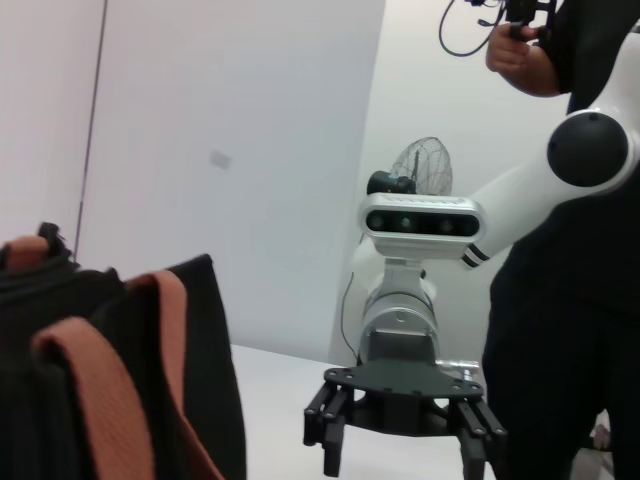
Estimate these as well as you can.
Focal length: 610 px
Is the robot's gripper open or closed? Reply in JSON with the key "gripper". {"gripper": "open"}
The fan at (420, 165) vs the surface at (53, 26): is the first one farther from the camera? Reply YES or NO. YES
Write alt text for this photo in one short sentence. A white robot arm with a black gripper reaches over a white surface near a black bag, with a person in dark clothes standing behind.
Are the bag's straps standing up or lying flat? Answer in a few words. Standing up
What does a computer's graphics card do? It processes and produces the images that are shown on the screen.
